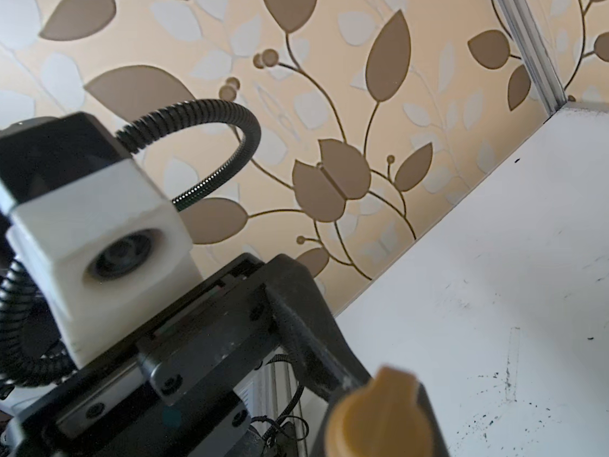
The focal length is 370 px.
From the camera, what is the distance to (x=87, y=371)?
0.157 m

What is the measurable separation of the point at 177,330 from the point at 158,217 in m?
0.058

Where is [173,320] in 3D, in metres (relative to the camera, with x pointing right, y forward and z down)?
(-0.051, 0.167, 0.035)

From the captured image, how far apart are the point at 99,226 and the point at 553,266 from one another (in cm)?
50.3

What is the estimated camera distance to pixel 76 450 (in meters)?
0.156

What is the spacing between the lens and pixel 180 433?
0.178m

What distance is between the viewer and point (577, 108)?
1.960 ft

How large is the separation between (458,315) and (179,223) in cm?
46.6

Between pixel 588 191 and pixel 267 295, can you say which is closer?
pixel 267 295

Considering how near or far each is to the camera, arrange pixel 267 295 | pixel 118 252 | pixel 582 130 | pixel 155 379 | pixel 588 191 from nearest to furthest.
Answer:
1. pixel 118 252
2. pixel 155 379
3. pixel 267 295
4. pixel 588 191
5. pixel 582 130

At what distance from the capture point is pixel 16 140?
10.5 centimetres

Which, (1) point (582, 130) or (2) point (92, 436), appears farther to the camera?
(1) point (582, 130)

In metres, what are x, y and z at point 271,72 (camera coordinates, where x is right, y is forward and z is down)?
(-0.050, 0.630, -0.253)

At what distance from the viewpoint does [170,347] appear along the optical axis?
0.516 feet

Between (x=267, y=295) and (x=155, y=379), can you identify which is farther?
(x=267, y=295)

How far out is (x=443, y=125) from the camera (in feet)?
2.277

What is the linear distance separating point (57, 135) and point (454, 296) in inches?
20.57

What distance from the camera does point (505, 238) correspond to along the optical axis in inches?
20.76

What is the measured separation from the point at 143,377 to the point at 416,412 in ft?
0.420

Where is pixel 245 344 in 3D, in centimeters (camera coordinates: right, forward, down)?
(-2.6, 18.8, 5.1)

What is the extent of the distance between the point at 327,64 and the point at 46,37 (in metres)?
0.407

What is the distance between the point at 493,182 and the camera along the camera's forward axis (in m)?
0.635

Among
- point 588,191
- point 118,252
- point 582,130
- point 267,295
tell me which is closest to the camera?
point 118,252
